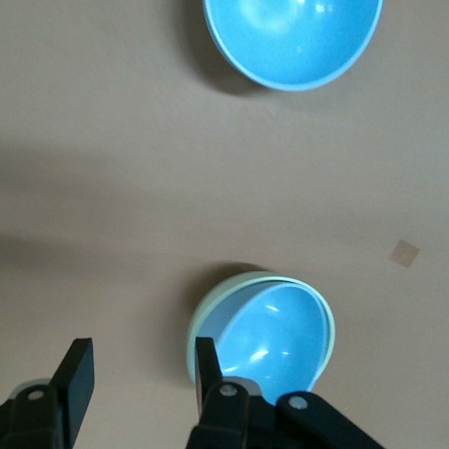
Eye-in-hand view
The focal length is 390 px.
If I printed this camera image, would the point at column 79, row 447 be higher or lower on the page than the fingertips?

lower

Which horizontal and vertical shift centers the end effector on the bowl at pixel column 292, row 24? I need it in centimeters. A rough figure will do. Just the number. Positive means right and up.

11, 20

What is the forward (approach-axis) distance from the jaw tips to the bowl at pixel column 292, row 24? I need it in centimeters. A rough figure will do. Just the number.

17

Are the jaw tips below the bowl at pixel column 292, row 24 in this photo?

yes

